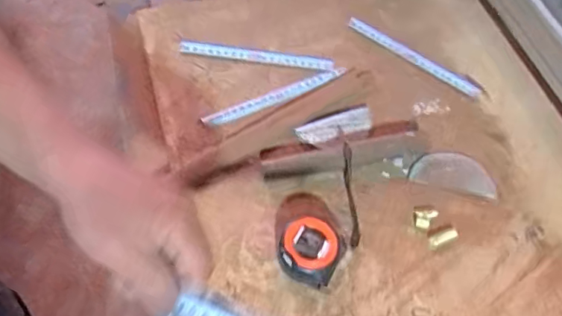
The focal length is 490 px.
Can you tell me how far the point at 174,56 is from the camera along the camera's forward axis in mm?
610

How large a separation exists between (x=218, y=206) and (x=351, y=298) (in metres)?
0.162

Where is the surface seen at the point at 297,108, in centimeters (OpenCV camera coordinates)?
(2.0, -6.0, 59.1)

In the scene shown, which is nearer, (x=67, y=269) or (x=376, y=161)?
(x=376, y=161)

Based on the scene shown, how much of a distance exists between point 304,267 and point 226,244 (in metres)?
0.087

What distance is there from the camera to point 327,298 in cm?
46.6

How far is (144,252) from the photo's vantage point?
1.045ft

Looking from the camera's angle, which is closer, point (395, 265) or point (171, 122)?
point (395, 265)

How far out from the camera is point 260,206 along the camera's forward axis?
1.684 ft

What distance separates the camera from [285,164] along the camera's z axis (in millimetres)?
529

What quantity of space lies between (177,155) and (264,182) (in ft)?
0.327

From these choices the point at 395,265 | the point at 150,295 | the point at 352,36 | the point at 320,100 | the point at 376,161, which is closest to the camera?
the point at 150,295

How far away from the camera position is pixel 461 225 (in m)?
0.525

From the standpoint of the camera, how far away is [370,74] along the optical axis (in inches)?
24.80

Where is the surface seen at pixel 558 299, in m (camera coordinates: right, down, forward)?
(0.276, 0.140, 0.485)

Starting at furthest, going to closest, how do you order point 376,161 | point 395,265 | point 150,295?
point 376,161, point 395,265, point 150,295

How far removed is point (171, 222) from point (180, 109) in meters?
0.278

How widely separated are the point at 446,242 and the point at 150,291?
1.046 feet

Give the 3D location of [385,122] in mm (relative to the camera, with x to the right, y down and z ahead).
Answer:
(126, -43, 588)

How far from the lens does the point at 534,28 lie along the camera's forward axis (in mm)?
605

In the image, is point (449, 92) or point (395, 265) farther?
point (449, 92)

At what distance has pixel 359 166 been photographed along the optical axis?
0.536 m

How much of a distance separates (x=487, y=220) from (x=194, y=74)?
377 mm
